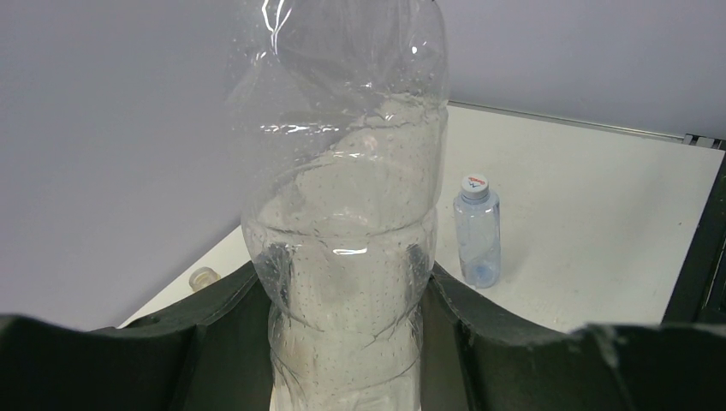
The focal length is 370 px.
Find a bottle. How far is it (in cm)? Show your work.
Position in the image: (477, 199)
Edge pixels: (456, 232), (499, 229)
Span in the image = √((499 - 456)² + (232 - 229)²) = 43 px
Actual span ≈ 5.5 cm
Distance from the camera = focal length × actual span / span in the image = 370 × 5.5 / 43 = 47.3 cm
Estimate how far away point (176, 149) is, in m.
0.66
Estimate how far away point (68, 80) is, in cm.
51.3
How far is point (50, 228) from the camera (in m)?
0.56
